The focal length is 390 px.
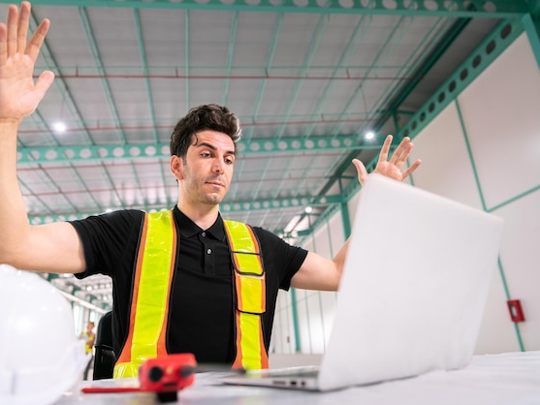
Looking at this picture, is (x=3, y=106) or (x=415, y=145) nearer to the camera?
(x=3, y=106)

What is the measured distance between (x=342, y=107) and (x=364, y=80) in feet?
2.97

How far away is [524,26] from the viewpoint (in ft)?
18.3

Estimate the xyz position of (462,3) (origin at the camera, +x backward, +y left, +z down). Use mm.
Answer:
(-5821, -2895, -2989)

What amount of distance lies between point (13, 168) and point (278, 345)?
1998 centimetres

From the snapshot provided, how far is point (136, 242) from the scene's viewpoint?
1.79 meters

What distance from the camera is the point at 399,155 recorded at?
6.48ft

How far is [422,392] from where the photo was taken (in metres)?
0.67

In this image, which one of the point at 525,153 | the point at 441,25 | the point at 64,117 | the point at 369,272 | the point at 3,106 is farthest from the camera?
the point at 64,117

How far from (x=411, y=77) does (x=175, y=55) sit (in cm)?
473

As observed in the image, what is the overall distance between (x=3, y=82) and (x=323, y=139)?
8264 mm

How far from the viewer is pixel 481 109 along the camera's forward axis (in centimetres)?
649

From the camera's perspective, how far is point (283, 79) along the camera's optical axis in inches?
301

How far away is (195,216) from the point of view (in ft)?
6.56

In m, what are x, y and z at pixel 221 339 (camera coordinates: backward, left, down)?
(-1.73, 0.22, 0.61)

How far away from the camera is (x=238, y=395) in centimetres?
73

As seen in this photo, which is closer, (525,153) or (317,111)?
(525,153)

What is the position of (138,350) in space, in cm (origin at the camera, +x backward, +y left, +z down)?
(-153, 52, 58)

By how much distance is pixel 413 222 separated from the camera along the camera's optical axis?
718mm

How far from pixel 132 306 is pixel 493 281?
252 inches

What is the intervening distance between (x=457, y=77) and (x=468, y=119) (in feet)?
2.96

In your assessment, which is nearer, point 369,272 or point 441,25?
point 369,272

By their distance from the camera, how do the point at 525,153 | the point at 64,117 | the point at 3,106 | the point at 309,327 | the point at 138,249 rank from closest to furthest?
the point at 3,106
the point at 138,249
the point at 525,153
the point at 64,117
the point at 309,327
